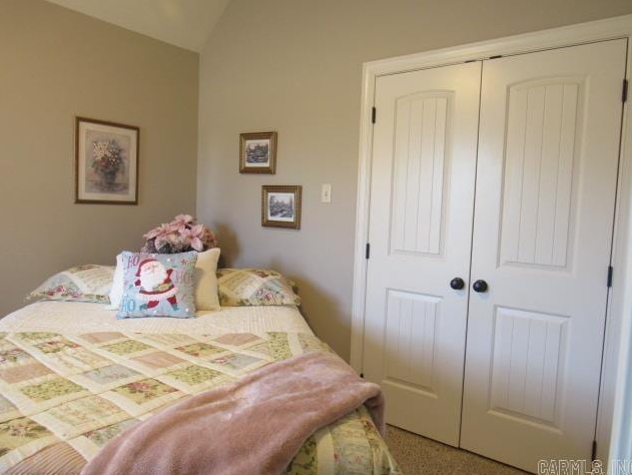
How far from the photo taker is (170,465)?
0.92 m

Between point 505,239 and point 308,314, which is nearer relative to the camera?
point 505,239

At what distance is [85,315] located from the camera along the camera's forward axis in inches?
79.0

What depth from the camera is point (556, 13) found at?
73.3 inches

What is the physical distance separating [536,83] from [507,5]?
409mm

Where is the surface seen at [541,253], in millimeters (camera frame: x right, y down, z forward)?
(1047, 72, 1935)

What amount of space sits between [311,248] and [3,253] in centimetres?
172

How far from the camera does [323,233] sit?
102 inches

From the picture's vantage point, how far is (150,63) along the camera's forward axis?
2845mm

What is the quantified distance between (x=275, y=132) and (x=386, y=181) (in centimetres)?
85

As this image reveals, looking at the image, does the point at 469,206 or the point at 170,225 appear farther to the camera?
the point at 170,225

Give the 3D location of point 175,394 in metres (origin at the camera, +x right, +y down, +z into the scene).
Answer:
(-0.41, 0.46, 1.23)

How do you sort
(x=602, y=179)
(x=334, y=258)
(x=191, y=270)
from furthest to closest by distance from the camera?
(x=334, y=258), (x=191, y=270), (x=602, y=179)

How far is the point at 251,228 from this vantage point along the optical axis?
114 inches

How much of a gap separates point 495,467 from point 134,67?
10.3 feet

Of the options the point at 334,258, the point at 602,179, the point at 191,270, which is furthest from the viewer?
the point at 334,258

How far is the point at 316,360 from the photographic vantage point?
1.46 m

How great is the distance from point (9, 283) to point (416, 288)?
2249mm

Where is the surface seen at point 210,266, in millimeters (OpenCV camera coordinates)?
(-586, 159, 2328)

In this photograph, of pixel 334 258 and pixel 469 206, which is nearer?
pixel 469 206

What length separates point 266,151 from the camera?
2.78 m

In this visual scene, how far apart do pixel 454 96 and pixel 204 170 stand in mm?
1856

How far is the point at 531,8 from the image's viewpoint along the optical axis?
1.92 meters
